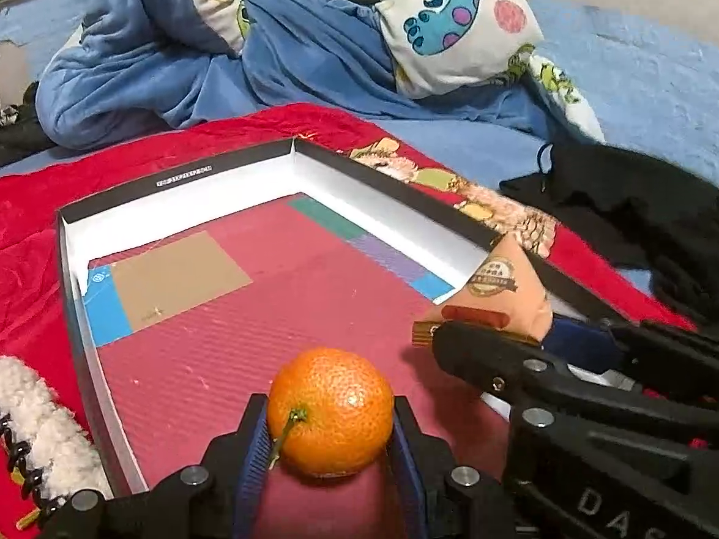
[request] Edge to edge, how wide is the orange?
[reply] Around 3.6 cm, I'd say.
[request] Let me know the depth of the orange.
[reply] Looks like 10.0 cm.
